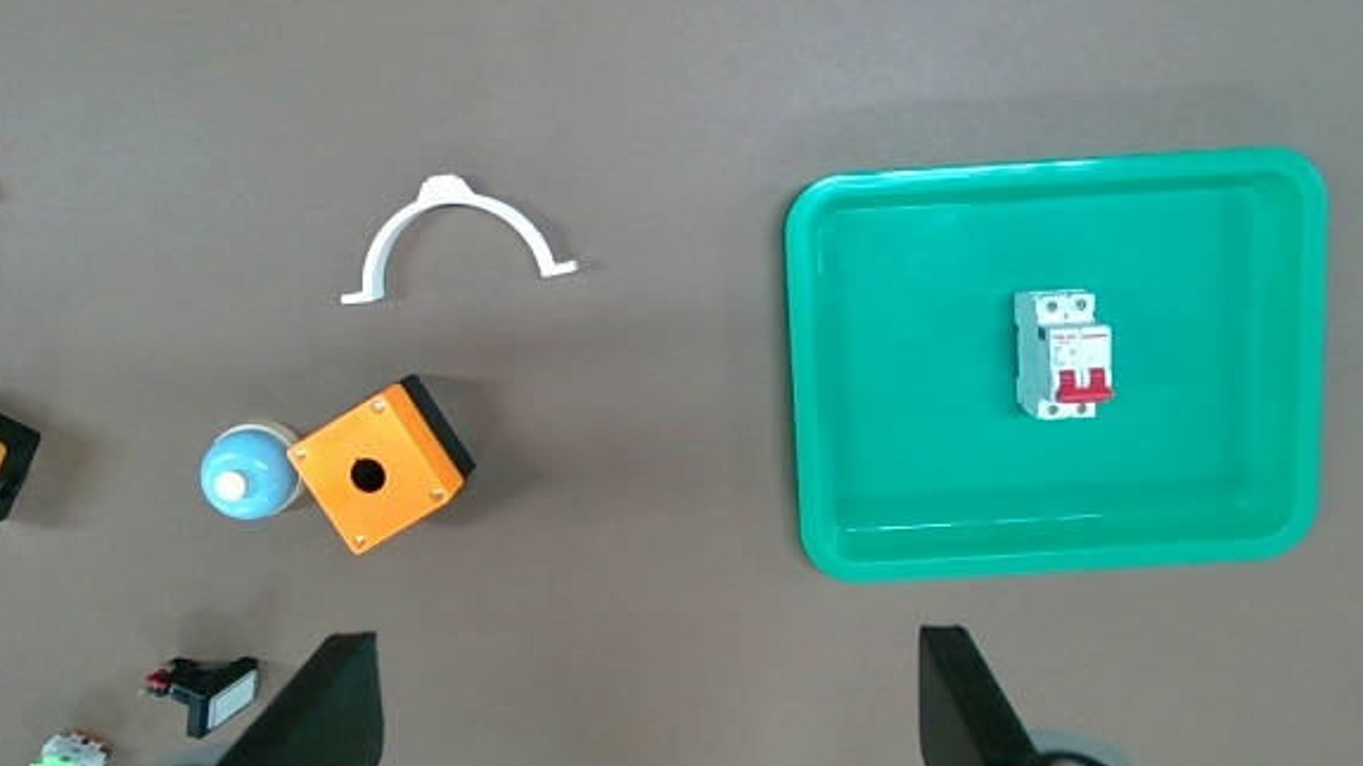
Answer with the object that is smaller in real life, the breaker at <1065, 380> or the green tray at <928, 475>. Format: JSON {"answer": "breaker"}
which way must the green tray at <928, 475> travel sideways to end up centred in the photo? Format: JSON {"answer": "left"}
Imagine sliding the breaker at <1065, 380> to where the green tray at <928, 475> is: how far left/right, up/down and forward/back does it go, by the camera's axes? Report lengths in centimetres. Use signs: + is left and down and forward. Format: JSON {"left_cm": 6.1, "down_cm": 7.0, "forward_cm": 8.1}
